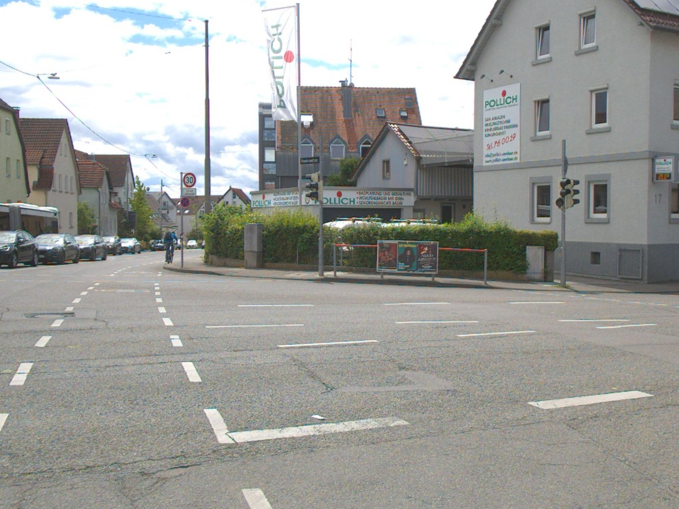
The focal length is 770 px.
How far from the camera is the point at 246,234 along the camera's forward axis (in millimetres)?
28789

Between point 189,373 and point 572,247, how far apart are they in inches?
916

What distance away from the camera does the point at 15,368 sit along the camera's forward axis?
7.60 m

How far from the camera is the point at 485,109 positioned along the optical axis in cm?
3255

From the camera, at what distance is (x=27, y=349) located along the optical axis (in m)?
8.61

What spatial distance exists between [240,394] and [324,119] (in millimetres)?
57835

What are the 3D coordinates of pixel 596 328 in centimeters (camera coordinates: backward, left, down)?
(-1199, -405, 110)

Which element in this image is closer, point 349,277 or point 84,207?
point 349,277

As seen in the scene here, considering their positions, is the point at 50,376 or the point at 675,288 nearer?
the point at 50,376

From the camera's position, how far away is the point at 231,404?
6.65m

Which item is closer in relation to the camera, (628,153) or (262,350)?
(262,350)

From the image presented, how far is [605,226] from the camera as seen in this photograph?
27.2 m

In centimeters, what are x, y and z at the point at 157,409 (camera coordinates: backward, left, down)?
(-635, 149, 121)

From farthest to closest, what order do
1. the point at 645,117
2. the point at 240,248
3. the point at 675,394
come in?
the point at 240,248, the point at 645,117, the point at 675,394

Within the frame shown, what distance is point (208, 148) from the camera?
3698 centimetres

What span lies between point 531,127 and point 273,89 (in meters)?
11.6

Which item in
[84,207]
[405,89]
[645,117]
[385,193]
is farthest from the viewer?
[84,207]

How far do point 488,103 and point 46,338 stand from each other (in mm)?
25925

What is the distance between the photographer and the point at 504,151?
31581mm

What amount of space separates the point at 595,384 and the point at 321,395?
3.09m

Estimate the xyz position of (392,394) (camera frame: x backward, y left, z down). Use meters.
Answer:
(-7.30, -0.51, 1.27)

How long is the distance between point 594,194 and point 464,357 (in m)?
20.3

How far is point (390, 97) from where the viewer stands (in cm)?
6608
